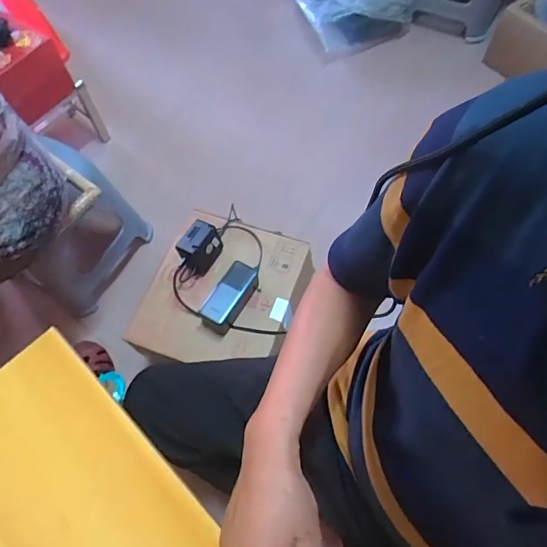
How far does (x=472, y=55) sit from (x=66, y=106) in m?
1.375

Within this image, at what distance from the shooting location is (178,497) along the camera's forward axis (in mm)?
467

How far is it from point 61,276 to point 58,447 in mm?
546

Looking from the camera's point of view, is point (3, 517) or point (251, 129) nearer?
point (3, 517)

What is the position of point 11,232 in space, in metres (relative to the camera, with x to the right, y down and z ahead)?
(-0.418, -0.065, 0.700)

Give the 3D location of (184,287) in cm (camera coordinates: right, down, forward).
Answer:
(-17.5, 2.8, 86.5)

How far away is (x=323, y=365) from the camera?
1.331 feet

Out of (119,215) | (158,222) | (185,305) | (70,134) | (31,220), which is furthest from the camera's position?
(158,222)

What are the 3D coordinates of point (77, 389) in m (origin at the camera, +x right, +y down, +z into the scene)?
(-0.234, 0.138, 0.523)

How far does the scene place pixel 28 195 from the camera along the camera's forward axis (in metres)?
0.700

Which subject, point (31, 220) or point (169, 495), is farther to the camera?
point (31, 220)

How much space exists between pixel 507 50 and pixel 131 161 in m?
1.222

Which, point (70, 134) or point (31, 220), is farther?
point (70, 134)

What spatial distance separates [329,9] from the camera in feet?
4.636

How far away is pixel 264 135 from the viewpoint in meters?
1.741

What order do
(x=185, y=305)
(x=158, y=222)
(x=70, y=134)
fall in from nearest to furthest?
(x=185, y=305) < (x=70, y=134) < (x=158, y=222)

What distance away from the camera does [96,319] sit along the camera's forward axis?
43.74 inches

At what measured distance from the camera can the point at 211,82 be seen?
70.82 inches

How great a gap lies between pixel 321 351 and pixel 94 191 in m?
0.660

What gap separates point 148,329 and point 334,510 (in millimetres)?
470

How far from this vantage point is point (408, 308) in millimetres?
311

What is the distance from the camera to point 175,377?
0.659 metres

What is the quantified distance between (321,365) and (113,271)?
81.6 cm
